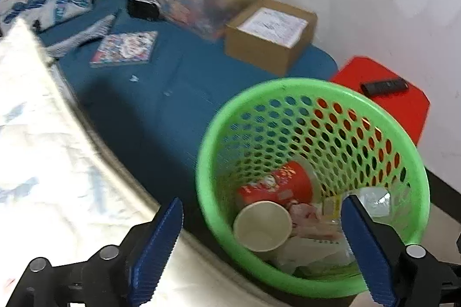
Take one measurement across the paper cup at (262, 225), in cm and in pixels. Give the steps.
Real span: about 6.9 cm
Edges: (240, 210), (285, 242)
Span in pixels = sqrt((285 - 240)^2 + (242 - 210)^2) = 55 px
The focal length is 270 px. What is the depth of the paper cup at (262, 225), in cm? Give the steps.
Distance from the camera = focal length * real span / span in pixels = 270 * 6.9 / 55 = 33.9 cm
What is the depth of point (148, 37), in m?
0.823
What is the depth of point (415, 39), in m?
0.669
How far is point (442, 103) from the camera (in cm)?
71.6
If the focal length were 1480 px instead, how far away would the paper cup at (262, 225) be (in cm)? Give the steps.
Distance from the camera = focal length * real span / span in pixels = 1480 * 6.9 / 55 = 185.7 cm
